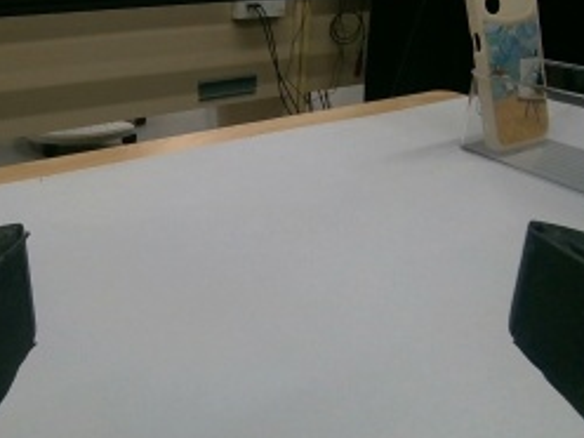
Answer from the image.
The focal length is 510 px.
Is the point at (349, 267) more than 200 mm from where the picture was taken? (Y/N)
Y.
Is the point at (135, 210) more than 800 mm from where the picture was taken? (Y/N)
N.
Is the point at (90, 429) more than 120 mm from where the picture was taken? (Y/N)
Y.
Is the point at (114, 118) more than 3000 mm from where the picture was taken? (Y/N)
N.
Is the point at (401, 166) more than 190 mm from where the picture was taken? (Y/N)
Y.
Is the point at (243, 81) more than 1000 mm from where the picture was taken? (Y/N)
Y.
